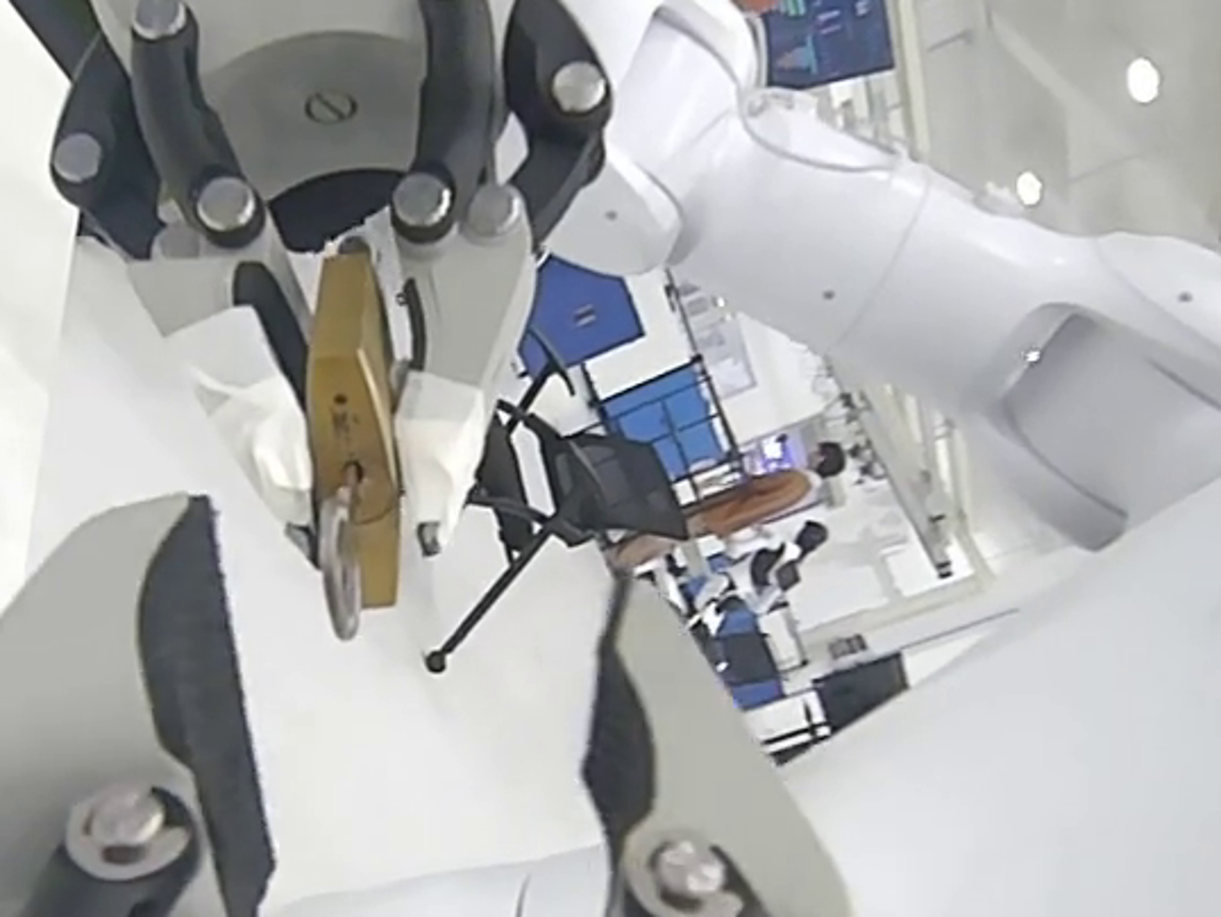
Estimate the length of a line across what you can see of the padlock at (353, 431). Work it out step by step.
True size ~ 5.3 cm
Edge pixels: (346, 255), (361, 614)
Size in the image = sqrt((361 - 346)**2 + (614 - 255)**2) = 359 px
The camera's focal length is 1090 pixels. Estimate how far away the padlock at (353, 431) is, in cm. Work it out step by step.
Depth = focal length * true size / size in the image = 1090 * 5.3 / 359 = 16.1 cm
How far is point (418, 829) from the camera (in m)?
2.479
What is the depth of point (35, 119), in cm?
57.0
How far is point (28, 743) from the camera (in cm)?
9.3
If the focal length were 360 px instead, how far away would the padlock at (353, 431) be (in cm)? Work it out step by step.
Depth = focal length * true size / size in the image = 360 * 5.3 / 359 = 5.3 cm
